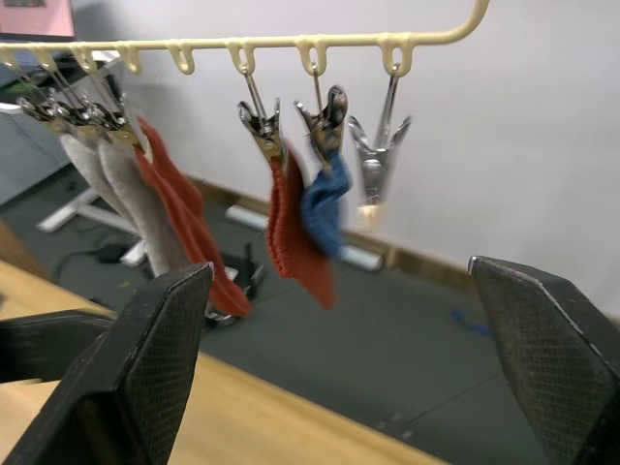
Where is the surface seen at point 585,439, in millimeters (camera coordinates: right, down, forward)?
(47, 35, 63)

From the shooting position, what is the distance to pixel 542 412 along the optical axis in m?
0.07

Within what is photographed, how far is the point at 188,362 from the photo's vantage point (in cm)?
8.3

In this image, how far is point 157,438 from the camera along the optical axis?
68 millimetres

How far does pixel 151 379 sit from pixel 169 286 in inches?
0.82

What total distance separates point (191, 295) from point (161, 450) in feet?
0.10

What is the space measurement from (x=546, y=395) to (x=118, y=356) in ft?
0.26

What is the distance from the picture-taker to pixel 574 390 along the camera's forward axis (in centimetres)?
6.4

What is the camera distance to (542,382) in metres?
0.07

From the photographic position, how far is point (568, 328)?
66mm

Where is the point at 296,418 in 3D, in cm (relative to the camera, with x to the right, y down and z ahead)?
(-1.0, 18.4, 36.5)

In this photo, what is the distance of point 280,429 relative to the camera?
14.00 inches

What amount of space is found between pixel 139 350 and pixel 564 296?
0.08 m

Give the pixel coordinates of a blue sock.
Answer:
[322,202]

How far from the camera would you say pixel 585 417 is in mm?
62
